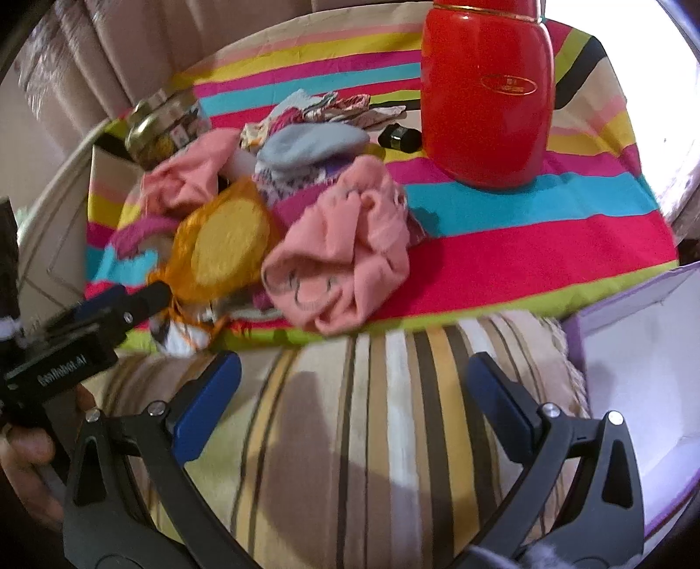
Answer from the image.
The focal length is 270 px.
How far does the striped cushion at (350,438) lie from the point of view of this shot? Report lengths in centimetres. around 9.6 cm
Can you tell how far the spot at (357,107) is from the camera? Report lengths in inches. around 11.3 in
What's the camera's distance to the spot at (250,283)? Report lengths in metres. around 0.195 m
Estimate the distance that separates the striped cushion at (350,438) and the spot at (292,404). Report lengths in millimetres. around 34 mm
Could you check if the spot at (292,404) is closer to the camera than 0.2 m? yes
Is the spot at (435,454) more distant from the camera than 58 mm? yes
